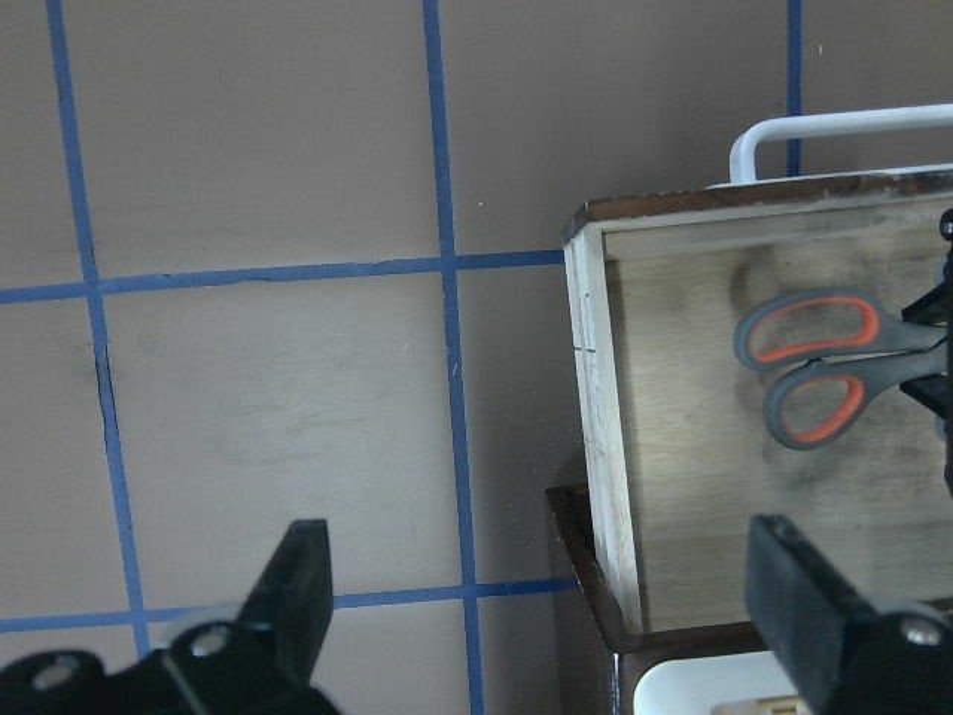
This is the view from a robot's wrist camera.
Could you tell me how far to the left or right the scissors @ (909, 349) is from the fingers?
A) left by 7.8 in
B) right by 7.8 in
B
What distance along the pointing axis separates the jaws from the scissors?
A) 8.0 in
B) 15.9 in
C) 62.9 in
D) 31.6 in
A
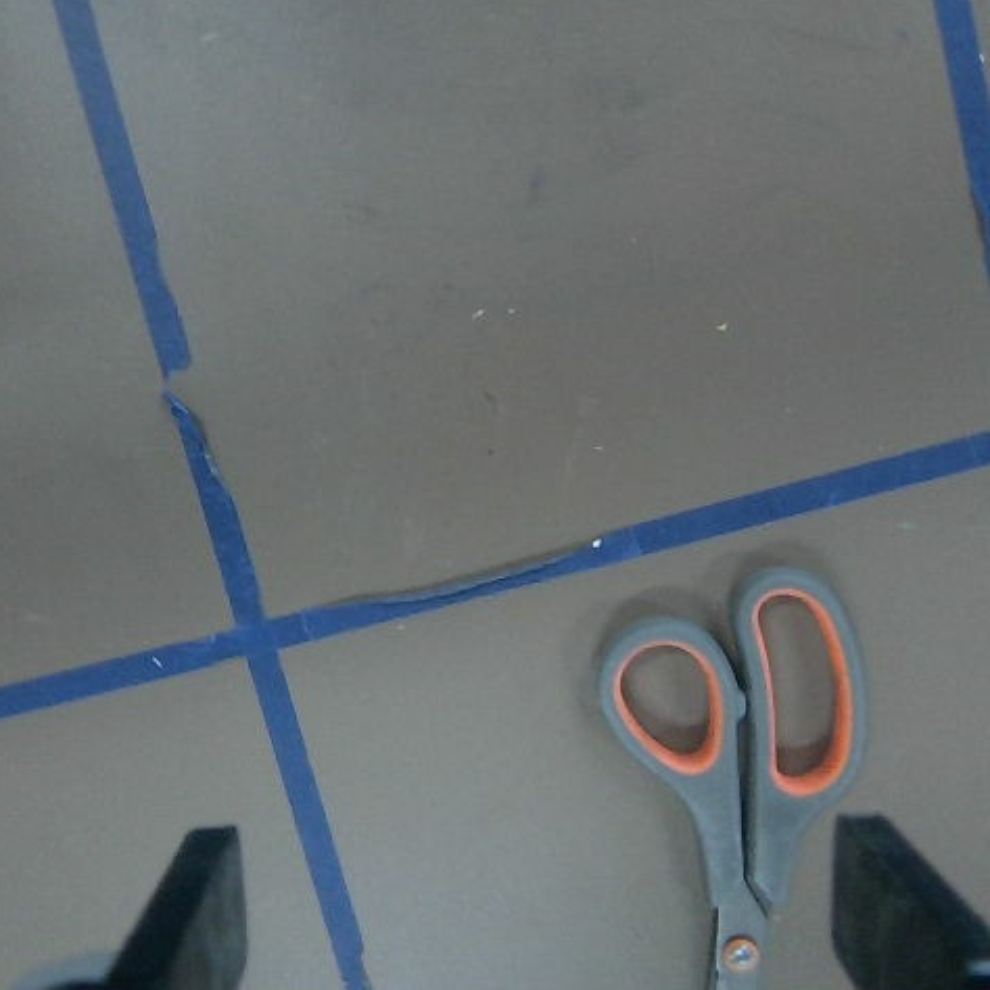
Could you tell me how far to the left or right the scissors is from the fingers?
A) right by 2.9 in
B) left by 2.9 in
A
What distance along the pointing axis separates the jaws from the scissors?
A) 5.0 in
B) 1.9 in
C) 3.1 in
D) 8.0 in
A
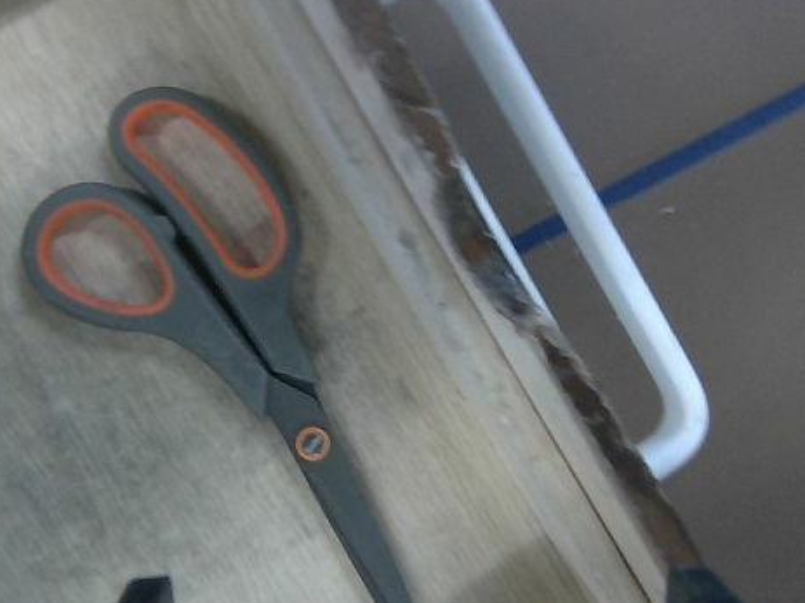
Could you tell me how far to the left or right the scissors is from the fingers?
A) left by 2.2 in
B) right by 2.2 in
A
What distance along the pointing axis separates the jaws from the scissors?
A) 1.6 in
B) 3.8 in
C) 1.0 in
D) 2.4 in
B
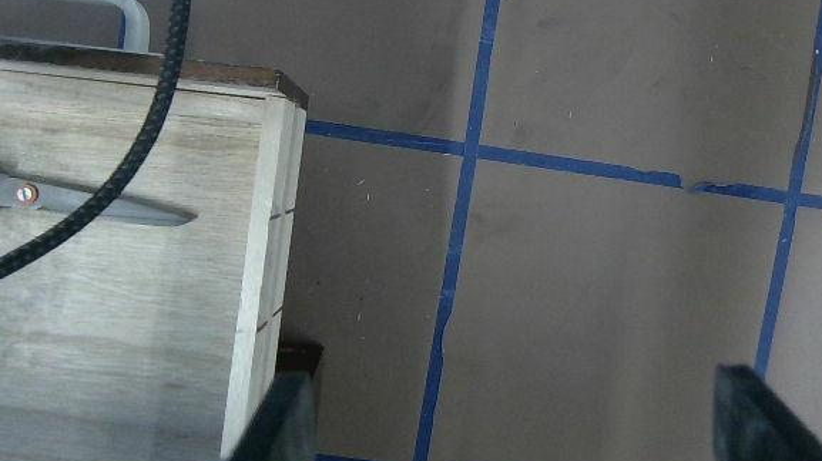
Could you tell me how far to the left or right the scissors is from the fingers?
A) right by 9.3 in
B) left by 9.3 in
B
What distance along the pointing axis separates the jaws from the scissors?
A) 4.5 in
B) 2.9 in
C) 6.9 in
C
